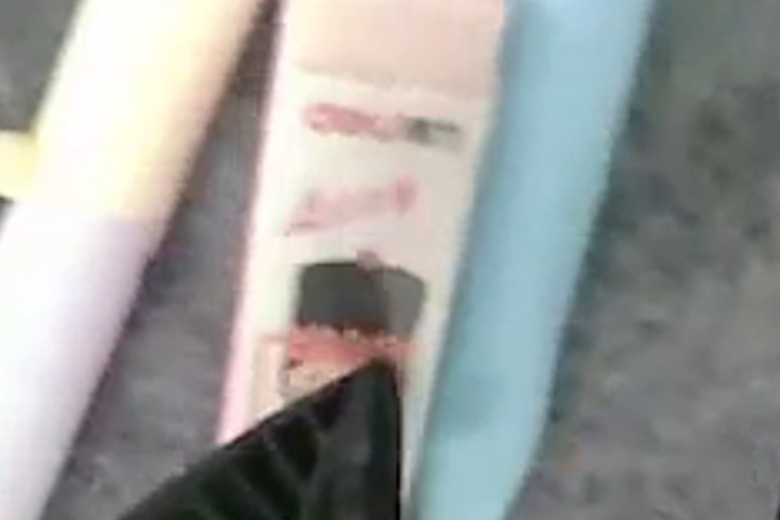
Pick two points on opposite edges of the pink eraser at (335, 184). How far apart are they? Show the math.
True size ≈ 1.6 cm
Edge pixels: (255, 173), (466, 203)
Apparent size = √((466 − 255)² + (203 − 173)²) = 213 px
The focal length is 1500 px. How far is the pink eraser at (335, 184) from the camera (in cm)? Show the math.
Distance from the camera = focal length × true size ÷ apparent size = 1500 × 1.6 ÷ 213 = 11.3 cm
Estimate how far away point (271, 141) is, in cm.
11.3
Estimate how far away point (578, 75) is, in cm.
11.5
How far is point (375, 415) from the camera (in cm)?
12.0
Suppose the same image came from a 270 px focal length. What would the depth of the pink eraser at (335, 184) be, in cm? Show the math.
Distance from the camera = focal length × true size ÷ apparent size = 270 × 1.6 ÷ 213 = 2.0 cm
